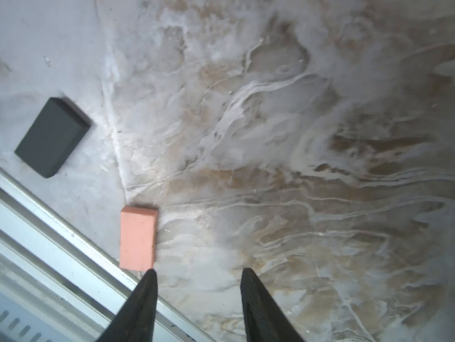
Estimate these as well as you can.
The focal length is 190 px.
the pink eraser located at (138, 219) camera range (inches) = 5.2
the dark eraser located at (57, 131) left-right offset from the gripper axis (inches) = left 3.5
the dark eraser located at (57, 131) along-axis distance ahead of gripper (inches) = 2.1
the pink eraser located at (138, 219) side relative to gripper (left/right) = left
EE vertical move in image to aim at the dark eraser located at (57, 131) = up
